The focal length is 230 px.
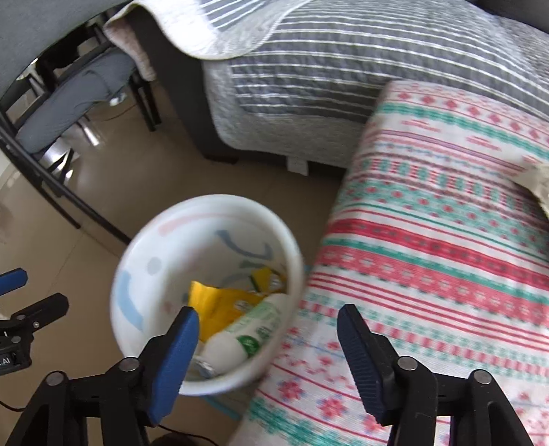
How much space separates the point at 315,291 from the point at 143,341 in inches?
6.51

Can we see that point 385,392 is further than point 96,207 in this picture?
No

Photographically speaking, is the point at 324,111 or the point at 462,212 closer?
the point at 462,212

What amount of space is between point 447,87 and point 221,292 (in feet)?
1.29

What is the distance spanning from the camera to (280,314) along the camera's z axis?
230 mm

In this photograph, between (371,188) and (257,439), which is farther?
(371,188)

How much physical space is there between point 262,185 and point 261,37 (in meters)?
0.42

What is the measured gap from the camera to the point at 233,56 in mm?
396

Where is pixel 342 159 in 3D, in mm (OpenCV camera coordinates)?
(143, -133, 521)

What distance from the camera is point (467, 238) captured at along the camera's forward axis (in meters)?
0.16

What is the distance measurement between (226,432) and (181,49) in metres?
0.74

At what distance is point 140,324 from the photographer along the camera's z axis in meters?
0.21

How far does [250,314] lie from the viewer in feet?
0.75

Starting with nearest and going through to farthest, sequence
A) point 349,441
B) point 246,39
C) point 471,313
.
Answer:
point 349,441
point 471,313
point 246,39

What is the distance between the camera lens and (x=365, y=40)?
1.004 feet

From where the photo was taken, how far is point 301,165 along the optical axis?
608 mm

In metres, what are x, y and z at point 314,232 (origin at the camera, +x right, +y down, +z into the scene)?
(0.093, 0.023, 0.603)

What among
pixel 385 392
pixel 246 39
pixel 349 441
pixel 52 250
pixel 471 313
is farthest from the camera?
pixel 52 250

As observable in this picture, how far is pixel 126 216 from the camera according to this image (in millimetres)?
795

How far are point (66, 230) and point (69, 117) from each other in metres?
0.71

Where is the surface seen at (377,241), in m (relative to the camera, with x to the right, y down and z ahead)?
(0.078, 0.013, 0.184)

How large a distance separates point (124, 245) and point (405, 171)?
0.81 meters

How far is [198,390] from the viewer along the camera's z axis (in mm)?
169
